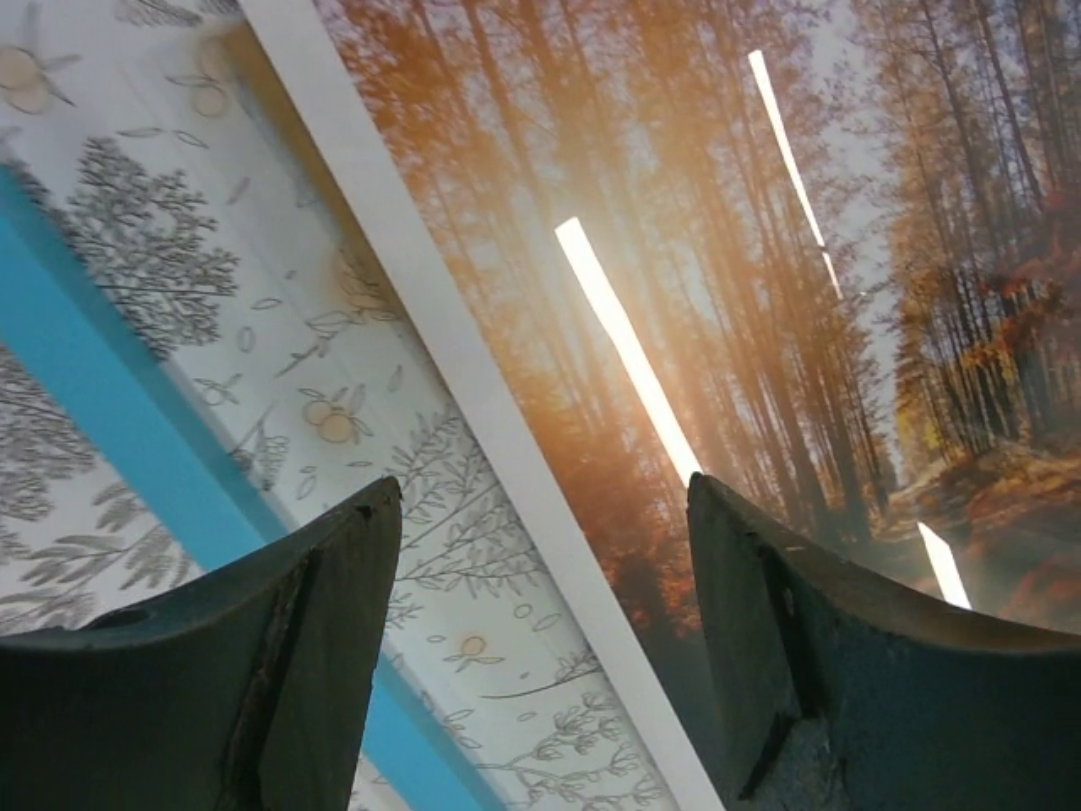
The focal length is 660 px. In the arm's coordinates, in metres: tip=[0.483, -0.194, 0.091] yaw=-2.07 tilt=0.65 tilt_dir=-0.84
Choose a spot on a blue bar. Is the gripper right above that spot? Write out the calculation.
Blue bar: at (70, 337)
Where the gripper would land: (490, 415)
Gap right in the picture ≈ -0.110 m
Gap up in the picture ≈ 0.032 m
Picture right, in the arm's axes = (cos(yaw), sin(yaw)) = (cos(-2.07), sin(-2.07)) = (-0.479, -0.878)
Picture up, in the arm's axes = (-sin(yaw), cos(yaw)) = (0.878, -0.479)
Move = gap right · picture right + gap up · picture up = -0.110 · (-0.479, -0.878) + 0.032 · (0.878, -0.479) = (0.081, 0.081) m
New position = tip + move = (0.483, -0.194) + (0.081, 0.081) = (0.564, -0.113) m
Distance to move = √(0.081² + 0.081²) = 0.115 m
Lined up (within 0.02 m)? 0.115 ≥ 0.02, so no
